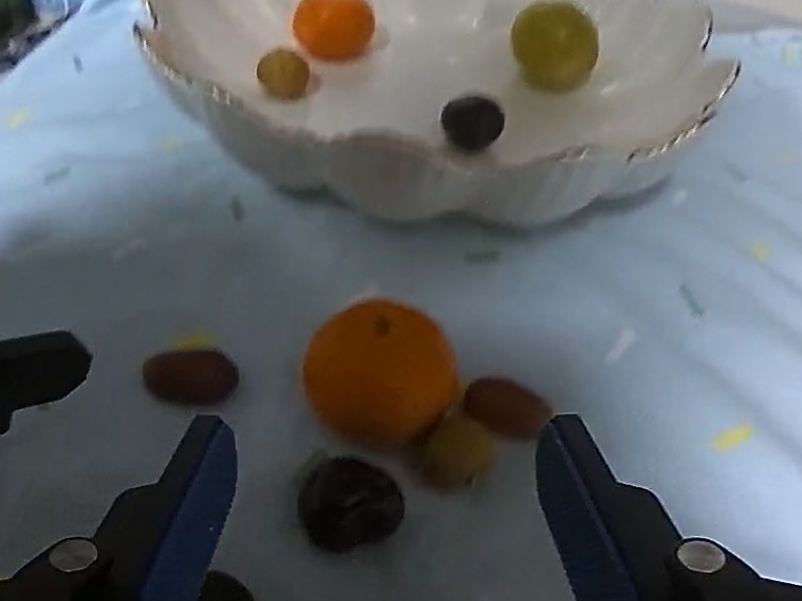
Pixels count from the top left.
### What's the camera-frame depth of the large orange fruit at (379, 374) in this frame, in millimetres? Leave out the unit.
183

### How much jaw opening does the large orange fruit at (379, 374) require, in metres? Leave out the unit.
0.044

